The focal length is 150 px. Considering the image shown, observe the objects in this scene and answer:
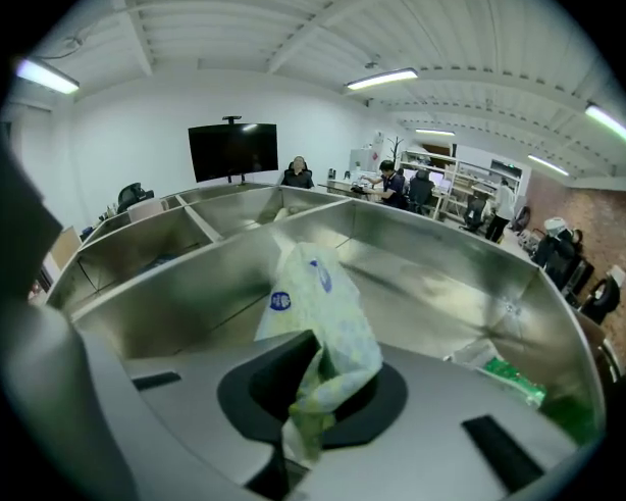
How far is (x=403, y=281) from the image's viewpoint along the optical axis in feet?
0.65

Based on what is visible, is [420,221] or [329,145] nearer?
[420,221]

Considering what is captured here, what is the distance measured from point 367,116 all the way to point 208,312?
4666 mm

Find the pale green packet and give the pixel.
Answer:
[318,296]

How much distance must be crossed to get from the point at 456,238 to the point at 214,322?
0.33 metres

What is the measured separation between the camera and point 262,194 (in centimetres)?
36.6

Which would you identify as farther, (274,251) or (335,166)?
(335,166)

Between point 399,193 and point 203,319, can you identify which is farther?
point 399,193

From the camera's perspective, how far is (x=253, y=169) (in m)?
2.19

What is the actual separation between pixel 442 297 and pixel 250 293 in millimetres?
242

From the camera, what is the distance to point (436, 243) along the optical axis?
19.8 cm

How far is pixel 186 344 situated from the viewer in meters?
0.12

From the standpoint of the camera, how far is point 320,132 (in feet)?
8.95

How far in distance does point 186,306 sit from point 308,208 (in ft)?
1.00

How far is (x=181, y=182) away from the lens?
1.92 m

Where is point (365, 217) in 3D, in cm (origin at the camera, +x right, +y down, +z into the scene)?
(9.3, -5.9, 26.3)

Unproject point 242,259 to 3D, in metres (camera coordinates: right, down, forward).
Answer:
(-0.066, 0.008, 0.136)

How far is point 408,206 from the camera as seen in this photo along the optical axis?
214.8cm
